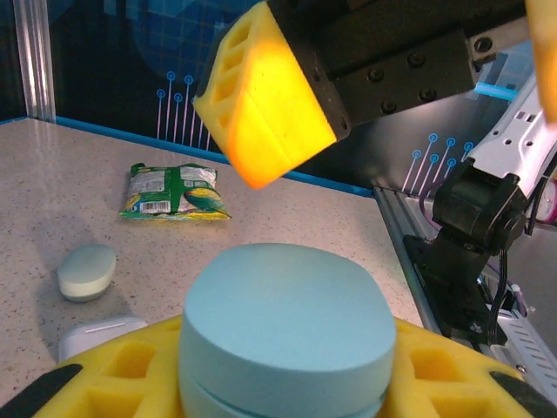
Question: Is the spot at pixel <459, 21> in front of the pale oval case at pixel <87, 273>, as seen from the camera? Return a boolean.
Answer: true

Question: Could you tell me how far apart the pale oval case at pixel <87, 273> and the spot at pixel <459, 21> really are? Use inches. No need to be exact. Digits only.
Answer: 12

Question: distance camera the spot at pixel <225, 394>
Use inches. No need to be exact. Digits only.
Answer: 2

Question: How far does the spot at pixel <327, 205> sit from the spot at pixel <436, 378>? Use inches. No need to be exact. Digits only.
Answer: 20

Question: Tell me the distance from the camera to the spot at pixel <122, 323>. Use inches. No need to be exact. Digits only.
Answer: 10

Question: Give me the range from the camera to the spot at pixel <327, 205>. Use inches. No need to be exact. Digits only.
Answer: 23

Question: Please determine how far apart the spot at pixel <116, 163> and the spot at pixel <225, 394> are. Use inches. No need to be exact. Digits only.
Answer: 23

